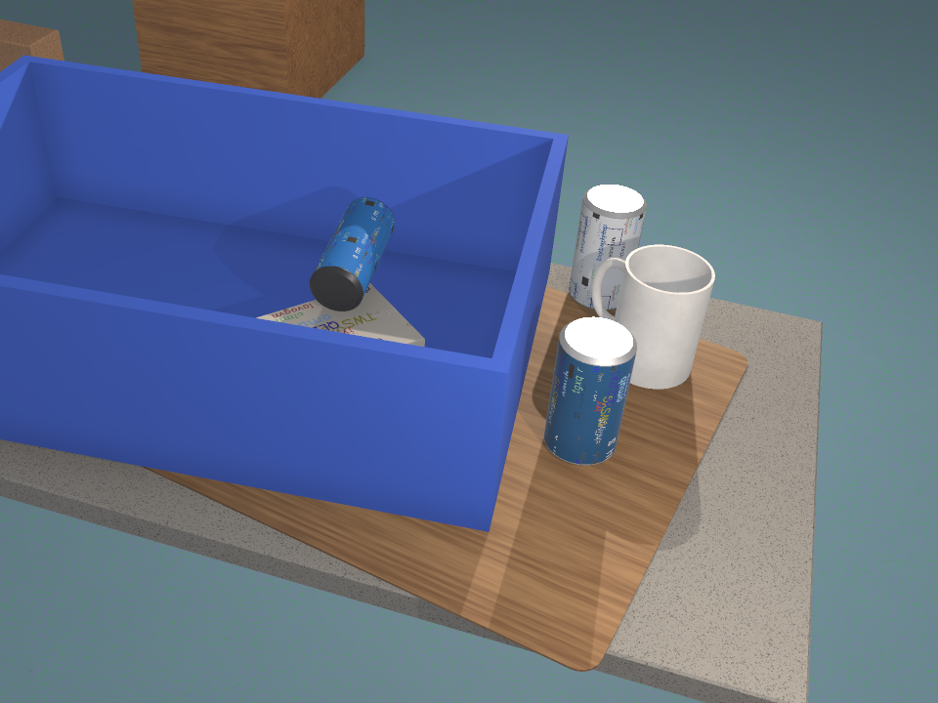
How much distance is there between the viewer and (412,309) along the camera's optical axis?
1.07m

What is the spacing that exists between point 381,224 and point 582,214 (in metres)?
0.21

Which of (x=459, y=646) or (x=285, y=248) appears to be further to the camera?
(x=459, y=646)

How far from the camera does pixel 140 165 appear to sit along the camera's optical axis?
3.785 ft

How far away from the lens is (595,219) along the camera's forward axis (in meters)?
1.03

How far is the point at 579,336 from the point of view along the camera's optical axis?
858 millimetres

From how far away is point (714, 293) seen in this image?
2.29 m

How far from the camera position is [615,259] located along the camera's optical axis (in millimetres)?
1002

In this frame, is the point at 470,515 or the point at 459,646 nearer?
the point at 470,515

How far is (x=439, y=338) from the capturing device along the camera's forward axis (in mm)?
1038

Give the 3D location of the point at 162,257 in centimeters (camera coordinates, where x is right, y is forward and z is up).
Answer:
(-33.6, 111.9, 10.4)

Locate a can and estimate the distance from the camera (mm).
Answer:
[352,255], 975 mm

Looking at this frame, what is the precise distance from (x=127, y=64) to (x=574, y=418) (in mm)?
2590

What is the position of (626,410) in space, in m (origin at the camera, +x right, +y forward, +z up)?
(0.151, 0.974, -0.056)

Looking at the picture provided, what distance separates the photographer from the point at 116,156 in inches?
45.37

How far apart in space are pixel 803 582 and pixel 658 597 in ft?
0.41

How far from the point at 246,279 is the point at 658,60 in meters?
2.56

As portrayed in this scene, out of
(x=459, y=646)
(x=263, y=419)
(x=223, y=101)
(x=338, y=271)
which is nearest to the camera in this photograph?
(x=263, y=419)
